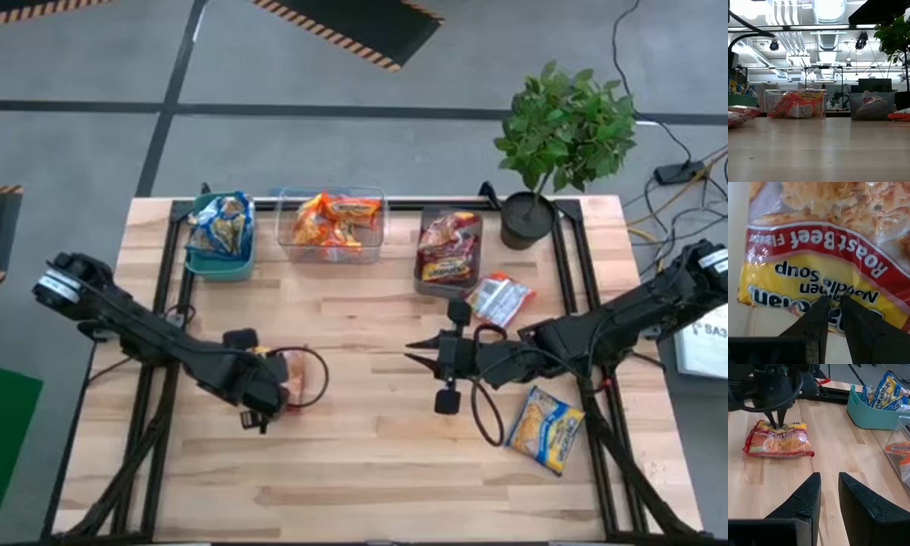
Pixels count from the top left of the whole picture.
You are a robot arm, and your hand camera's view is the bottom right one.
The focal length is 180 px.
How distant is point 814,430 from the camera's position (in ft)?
1.588

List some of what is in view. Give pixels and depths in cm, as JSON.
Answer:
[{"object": "red-and-yellow Maruchan roast beef packet", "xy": [779, 441], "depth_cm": 37.0}]

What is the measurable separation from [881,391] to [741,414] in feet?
1.264

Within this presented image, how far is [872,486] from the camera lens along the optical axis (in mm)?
395

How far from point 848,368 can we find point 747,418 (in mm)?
3541

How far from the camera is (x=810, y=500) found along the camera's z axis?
0.072 m

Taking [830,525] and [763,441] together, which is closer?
[830,525]

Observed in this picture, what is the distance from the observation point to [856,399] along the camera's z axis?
522 mm

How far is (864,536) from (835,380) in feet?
10.406

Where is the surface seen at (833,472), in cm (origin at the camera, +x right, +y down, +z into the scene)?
(3.2, 3.7, 39.7)

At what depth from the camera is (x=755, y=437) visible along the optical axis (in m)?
0.363

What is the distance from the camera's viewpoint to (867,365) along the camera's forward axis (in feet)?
13.128

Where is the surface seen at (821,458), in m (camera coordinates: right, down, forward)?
(0.005, 0.007, 0.417)

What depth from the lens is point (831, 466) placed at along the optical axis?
0.407 m

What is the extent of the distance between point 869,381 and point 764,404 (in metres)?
3.388

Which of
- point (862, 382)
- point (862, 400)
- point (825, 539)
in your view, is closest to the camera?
point (825, 539)

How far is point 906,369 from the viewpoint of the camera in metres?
4.478

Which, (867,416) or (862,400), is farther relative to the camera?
(862,400)
